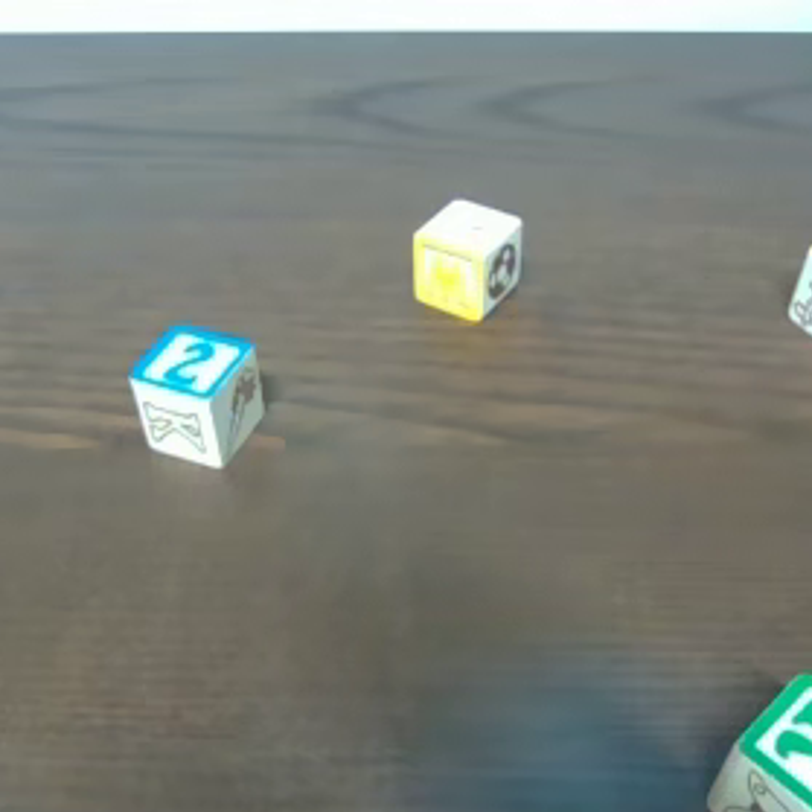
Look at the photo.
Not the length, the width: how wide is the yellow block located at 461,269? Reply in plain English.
43 mm, roughly.
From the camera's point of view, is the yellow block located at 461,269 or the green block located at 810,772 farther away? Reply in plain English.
The yellow block is deeper.
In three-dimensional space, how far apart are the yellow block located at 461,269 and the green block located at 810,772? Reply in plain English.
My estimate is 215 mm.
